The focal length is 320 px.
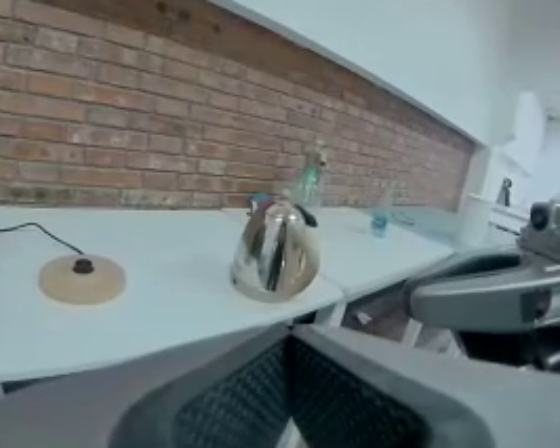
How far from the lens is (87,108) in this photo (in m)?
0.763

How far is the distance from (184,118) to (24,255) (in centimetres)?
61.8

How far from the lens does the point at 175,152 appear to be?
987 millimetres

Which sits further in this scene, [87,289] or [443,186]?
[443,186]

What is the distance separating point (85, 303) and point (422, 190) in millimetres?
2350

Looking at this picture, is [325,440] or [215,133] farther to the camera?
[215,133]

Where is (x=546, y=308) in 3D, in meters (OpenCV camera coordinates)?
(0.163, 0.059, 0.164)

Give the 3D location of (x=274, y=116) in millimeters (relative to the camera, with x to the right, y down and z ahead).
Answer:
(-22, -420, 1191)

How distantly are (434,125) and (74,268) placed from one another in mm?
2371

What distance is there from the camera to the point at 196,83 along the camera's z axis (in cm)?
94.1

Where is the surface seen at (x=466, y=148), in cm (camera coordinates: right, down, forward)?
(183.7, -69.6, 277.8)

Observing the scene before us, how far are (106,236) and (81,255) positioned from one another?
0.484 feet

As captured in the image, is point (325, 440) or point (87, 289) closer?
point (325, 440)

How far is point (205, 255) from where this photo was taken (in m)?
0.795

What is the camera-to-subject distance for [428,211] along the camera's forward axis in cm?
206.1

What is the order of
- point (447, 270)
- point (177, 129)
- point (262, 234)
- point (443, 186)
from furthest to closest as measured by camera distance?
1. point (443, 186)
2. point (177, 129)
3. point (262, 234)
4. point (447, 270)

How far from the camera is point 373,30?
3.885 ft

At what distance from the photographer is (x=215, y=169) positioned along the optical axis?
1110 mm

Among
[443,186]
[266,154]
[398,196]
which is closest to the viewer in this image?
[266,154]

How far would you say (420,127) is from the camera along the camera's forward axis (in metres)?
2.004

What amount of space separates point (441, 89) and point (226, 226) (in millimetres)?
1637

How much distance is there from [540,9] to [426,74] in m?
2.236

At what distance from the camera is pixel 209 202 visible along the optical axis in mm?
1143
